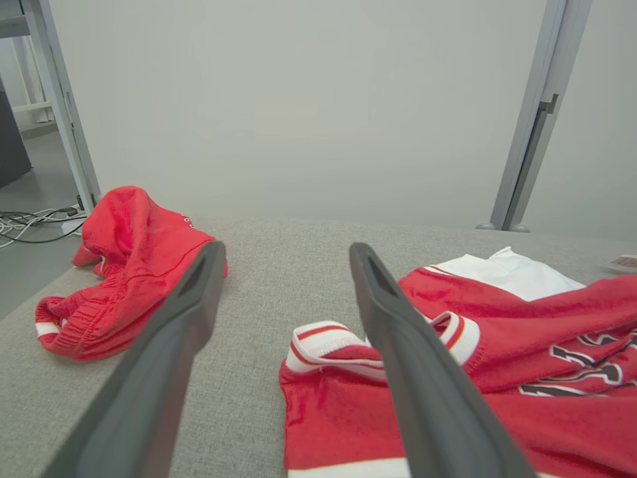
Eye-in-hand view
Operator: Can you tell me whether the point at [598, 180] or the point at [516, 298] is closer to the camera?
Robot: The point at [516, 298].
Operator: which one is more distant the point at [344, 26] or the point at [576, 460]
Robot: The point at [344, 26].
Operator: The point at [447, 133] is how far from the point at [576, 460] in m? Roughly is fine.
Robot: 0.59 m.
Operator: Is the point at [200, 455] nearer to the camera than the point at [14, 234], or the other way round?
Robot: The point at [200, 455].
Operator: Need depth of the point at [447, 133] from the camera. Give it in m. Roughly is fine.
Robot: 0.65 m.
